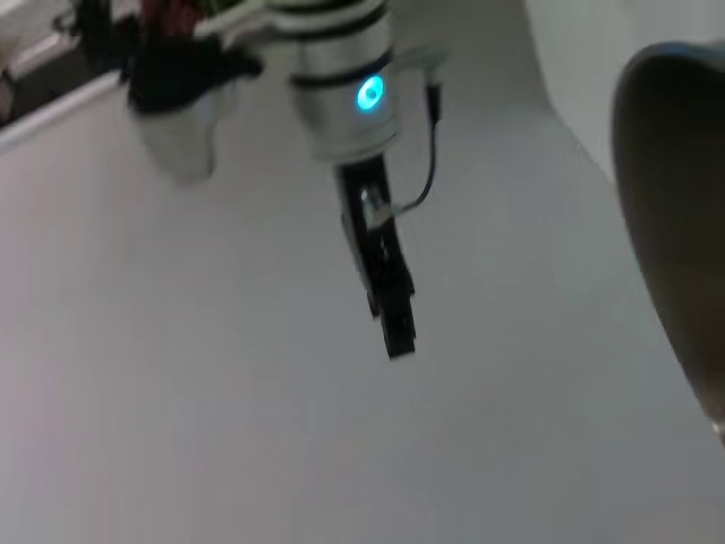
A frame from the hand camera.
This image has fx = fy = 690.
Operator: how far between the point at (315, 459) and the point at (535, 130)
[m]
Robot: approximately 0.379 m
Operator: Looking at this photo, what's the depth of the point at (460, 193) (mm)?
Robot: approximately 644 mm
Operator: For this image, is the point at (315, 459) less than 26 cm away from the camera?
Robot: no
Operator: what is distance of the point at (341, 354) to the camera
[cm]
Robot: approximately 56.7 cm
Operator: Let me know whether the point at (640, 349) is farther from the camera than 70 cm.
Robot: no
